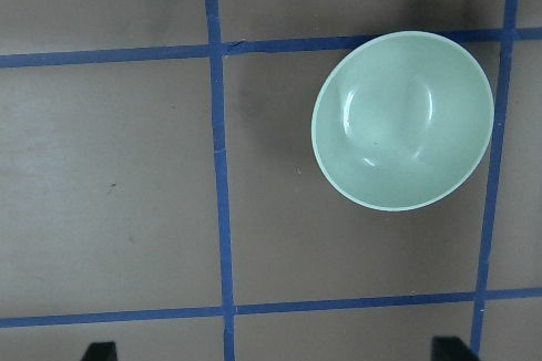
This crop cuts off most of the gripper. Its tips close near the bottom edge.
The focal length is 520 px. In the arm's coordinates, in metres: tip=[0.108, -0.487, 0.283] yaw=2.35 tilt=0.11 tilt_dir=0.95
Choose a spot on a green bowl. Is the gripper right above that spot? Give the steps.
Green bowl: at (404, 115)
Where the gripper would land: (240, 158)
Gap right in the image ≈ 0.136 m
Gap up in the image ≈ 0.035 m
Image right, in the arm's axes = (cos(yaw), sin(yaw)) = (cos(2.35), sin(2.35)) = (-0.703, 0.711)
Image up, in the arm's axes = (-sin(yaw), cos(yaw)) = (-0.711, -0.703)
Move = gap right * image right + gap up * image up = 0.136 * (-0.703, 0.711) + 0.035 * (-0.711, -0.703) = (-0.120, 0.072) m
New position = tip + move = (0.108, -0.487) + (-0.120, 0.072) = (-0.012, -0.415) m
Distance to move = sqrt((-0.120)^2 + 0.072^2) = 0.140 m
Lined up (within 0.02 m)? 0.140 >= 0.02, so no
